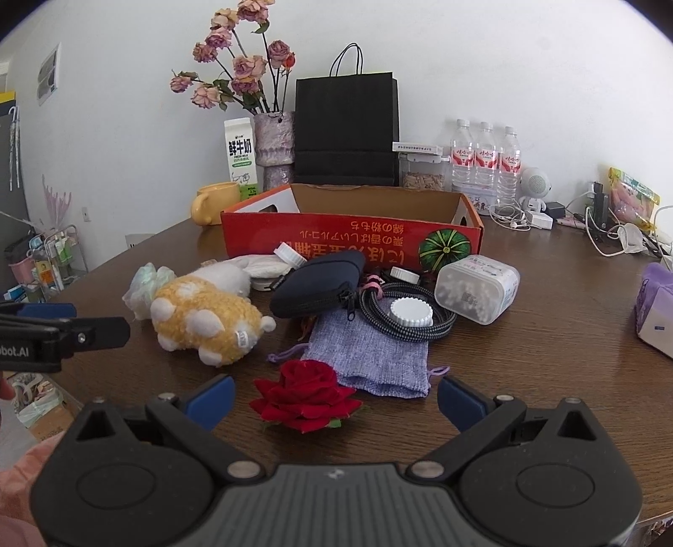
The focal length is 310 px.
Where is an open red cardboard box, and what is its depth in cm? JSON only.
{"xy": [353, 240], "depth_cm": 35.7}
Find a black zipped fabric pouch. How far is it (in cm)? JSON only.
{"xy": [318, 284], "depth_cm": 24.8}
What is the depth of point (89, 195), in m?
1.20
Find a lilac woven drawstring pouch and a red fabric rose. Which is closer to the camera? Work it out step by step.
Lilac woven drawstring pouch: at (370, 358), depth ≈ 22.6 cm
Red fabric rose: at (305, 396), depth ≈ 16.6 cm
Depths: 16.6 < 22.6
Answer: red fabric rose
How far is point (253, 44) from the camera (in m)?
0.69
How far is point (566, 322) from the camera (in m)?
0.27
